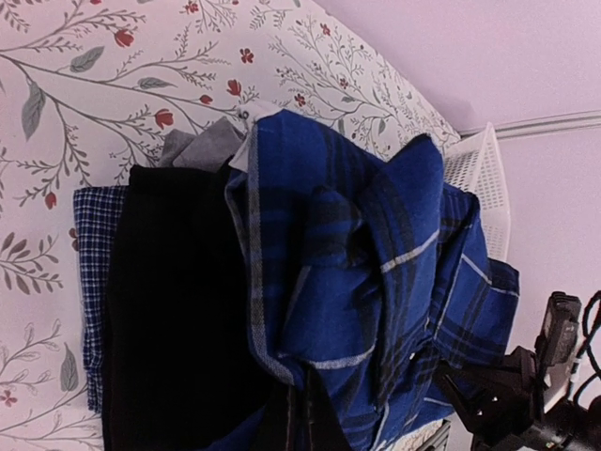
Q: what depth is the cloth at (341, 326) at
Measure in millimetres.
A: 92 mm from the camera.
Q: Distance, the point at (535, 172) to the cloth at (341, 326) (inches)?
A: The distance is about 30.0 in.
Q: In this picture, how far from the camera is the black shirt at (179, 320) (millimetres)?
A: Depth: 159 mm.
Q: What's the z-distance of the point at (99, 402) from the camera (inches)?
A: The depth is 6.3 in.
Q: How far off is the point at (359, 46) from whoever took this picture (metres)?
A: Depth: 0.406 m.
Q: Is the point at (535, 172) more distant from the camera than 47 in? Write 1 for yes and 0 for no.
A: 0
